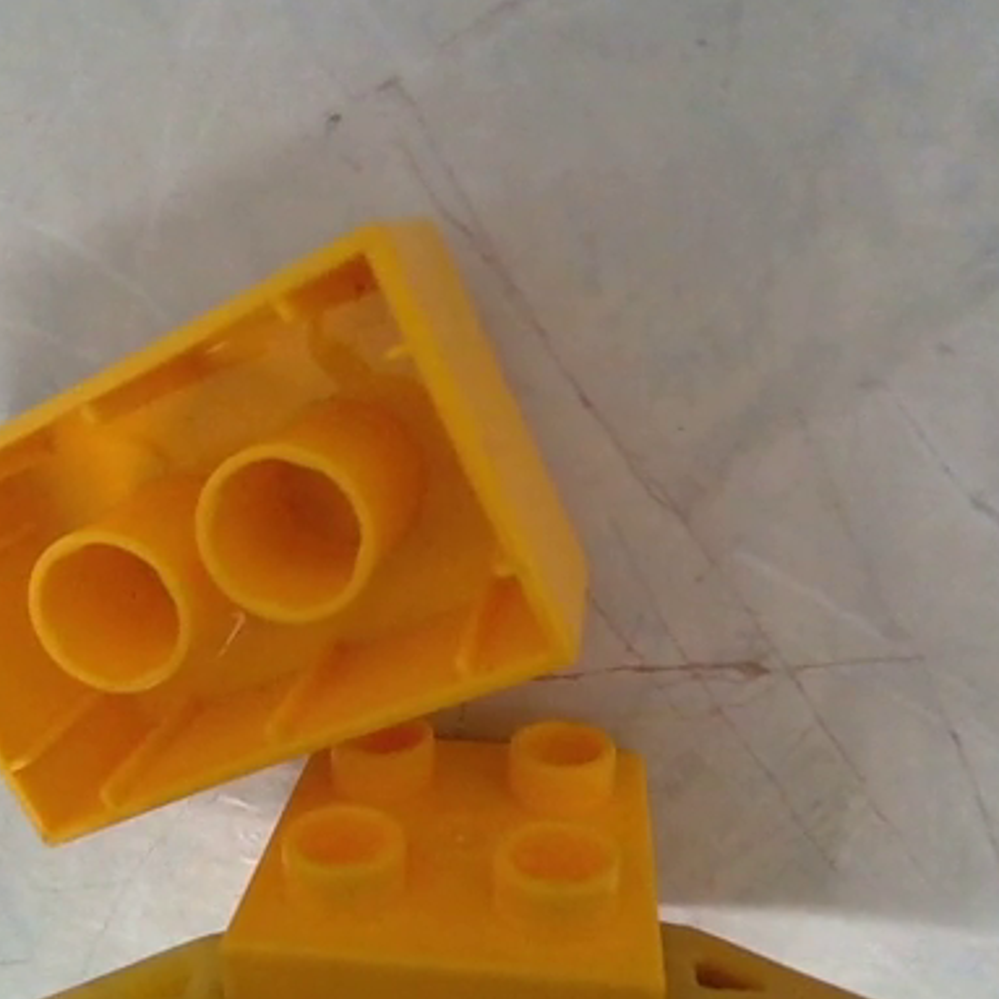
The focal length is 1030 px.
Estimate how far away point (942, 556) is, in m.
0.086
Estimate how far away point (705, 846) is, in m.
0.101
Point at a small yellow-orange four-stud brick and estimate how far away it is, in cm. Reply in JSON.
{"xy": [452, 875], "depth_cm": 8.0}
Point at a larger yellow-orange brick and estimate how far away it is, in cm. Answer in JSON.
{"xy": [220, 629], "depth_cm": 7.9}
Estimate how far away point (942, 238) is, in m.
0.077
